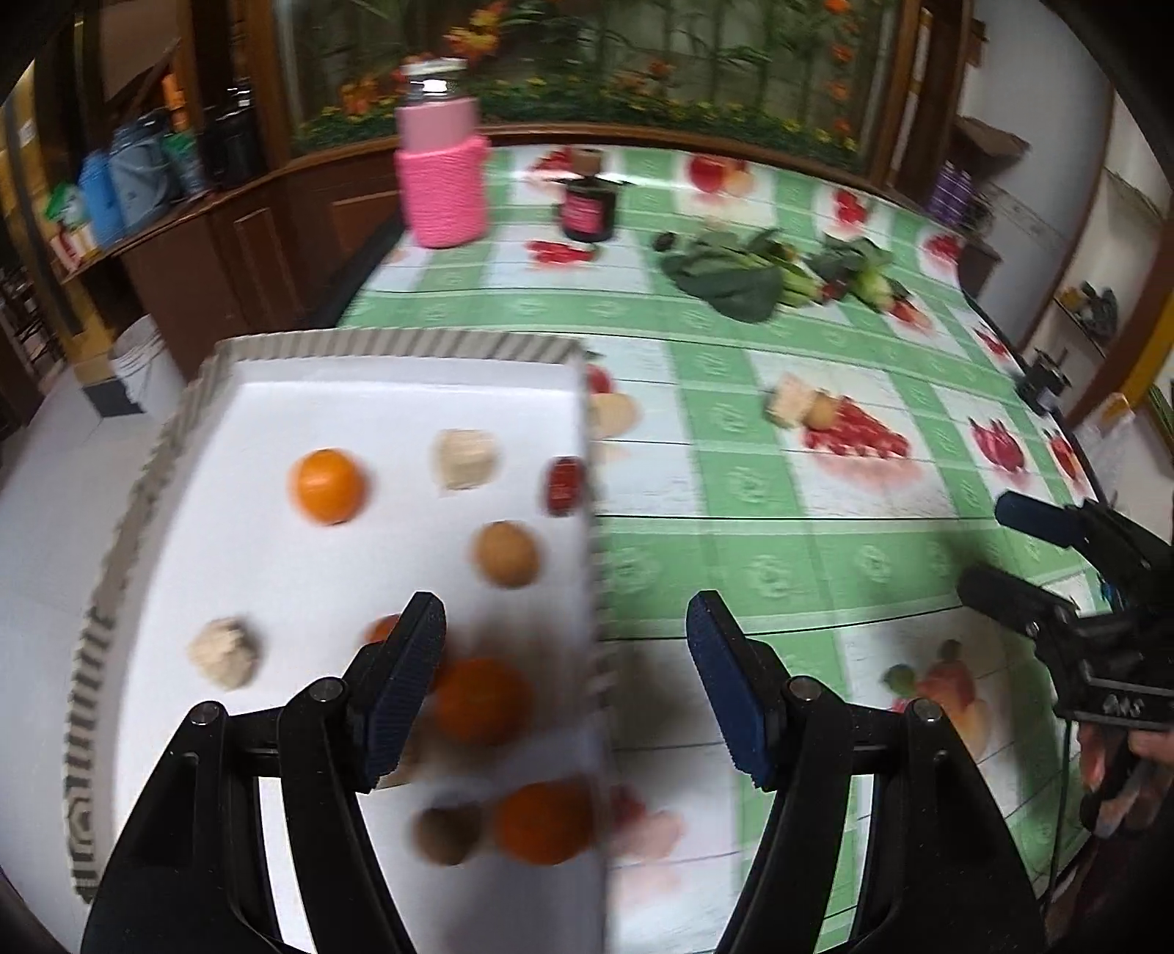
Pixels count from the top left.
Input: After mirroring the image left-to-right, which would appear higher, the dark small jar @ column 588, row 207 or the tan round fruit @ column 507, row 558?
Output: The dark small jar.
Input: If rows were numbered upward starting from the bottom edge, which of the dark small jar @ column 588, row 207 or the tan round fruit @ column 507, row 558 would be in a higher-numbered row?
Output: The dark small jar.
